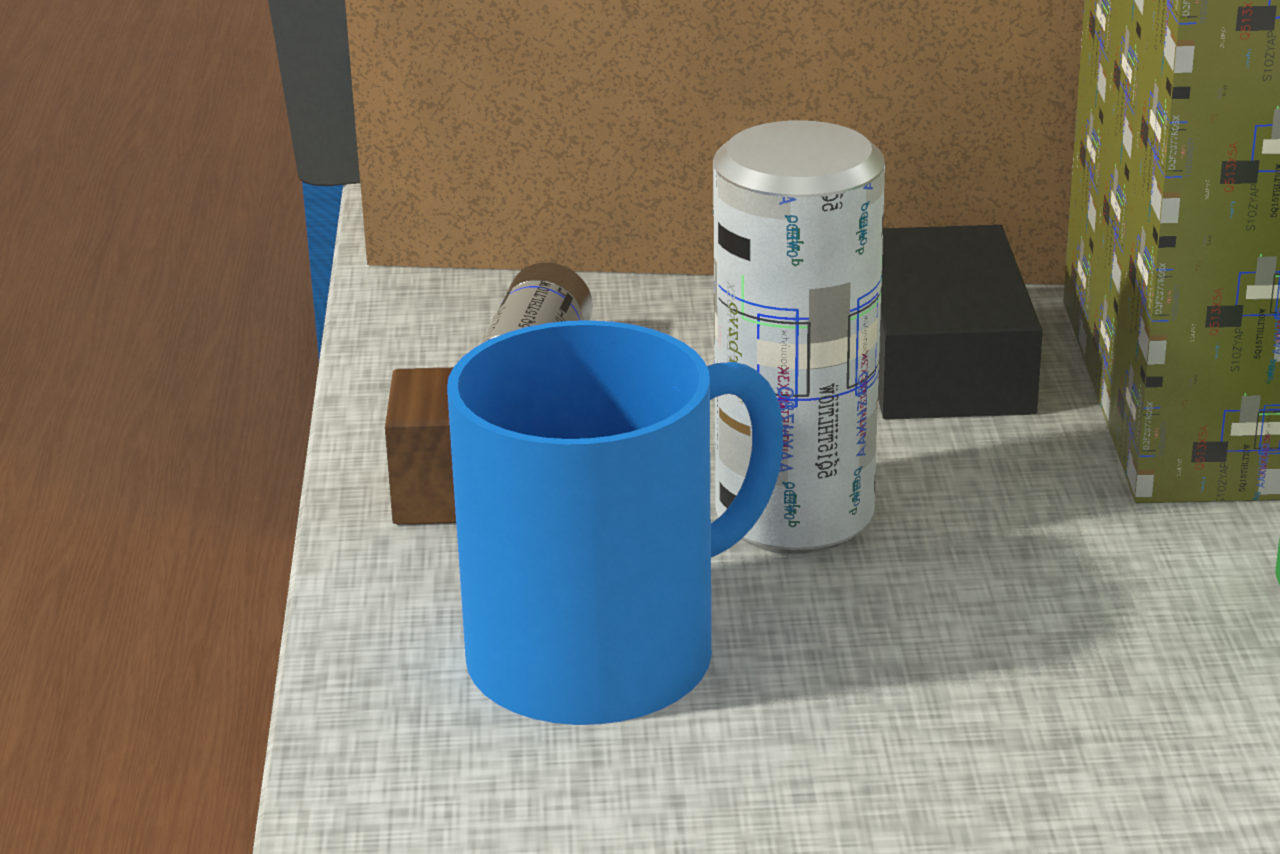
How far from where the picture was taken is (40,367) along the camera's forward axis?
2.983 meters

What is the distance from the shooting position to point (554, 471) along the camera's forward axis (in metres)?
0.682

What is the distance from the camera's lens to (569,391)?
2.466 ft

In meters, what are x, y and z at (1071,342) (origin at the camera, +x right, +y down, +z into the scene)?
(0.164, -0.032, 0.931)

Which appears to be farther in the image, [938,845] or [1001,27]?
[1001,27]

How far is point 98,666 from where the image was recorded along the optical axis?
7.947 feet

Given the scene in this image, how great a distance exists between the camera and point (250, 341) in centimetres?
303.3

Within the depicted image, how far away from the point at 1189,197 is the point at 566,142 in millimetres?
283

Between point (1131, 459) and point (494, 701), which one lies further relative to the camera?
point (1131, 459)

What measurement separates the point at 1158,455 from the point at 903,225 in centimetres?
18.8

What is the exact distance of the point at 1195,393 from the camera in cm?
80.6

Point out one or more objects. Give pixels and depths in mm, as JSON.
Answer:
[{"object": "box", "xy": [955, 326], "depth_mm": 867}, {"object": "can", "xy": [801, 322], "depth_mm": 758}]

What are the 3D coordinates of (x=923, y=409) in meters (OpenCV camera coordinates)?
(0.102, -0.006, 0.879)

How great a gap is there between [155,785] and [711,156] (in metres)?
1.442

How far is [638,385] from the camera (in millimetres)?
746

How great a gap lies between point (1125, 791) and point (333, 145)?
0.555m

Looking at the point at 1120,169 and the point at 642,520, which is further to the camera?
the point at 1120,169

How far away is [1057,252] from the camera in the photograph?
3.171 feet
